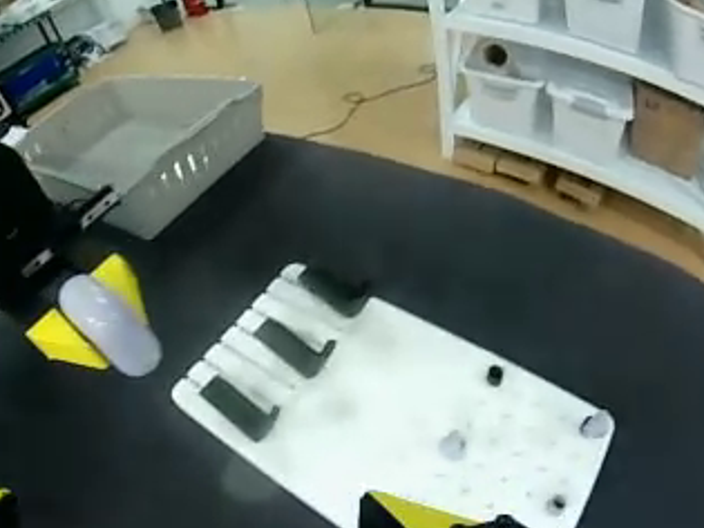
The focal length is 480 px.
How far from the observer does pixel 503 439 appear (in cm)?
28.8

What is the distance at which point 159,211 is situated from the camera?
47.0 cm

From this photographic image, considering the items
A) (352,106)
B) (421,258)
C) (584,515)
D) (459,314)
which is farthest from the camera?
(352,106)

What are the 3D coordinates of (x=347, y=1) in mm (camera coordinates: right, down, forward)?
(112, -2035, 3299)

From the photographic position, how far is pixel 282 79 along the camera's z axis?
97.61 inches

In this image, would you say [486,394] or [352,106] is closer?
[486,394]

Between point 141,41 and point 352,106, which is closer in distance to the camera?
point 352,106

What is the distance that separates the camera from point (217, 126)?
503mm

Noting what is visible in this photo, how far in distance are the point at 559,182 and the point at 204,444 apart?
1.618m

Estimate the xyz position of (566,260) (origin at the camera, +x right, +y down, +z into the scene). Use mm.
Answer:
(197, -9, 398)

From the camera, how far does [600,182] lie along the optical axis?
156.3cm

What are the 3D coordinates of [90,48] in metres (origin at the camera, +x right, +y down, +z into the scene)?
(-2.049, -1.960, 3.318)

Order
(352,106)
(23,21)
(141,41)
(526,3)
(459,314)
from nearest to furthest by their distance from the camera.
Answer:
1. (459,314)
2. (526,3)
3. (352,106)
4. (23,21)
5. (141,41)

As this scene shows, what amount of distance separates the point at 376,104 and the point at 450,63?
0.655 meters

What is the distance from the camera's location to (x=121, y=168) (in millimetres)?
596

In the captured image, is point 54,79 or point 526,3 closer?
point 526,3

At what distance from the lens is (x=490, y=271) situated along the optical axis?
39.7 cm

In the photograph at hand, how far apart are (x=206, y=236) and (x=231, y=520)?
28.8cm

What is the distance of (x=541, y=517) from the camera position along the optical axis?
0.816ft

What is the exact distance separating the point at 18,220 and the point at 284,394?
21.6cm

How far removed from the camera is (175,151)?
45.8cm

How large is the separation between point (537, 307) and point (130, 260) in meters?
0.394

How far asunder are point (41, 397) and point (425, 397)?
1.075 feet
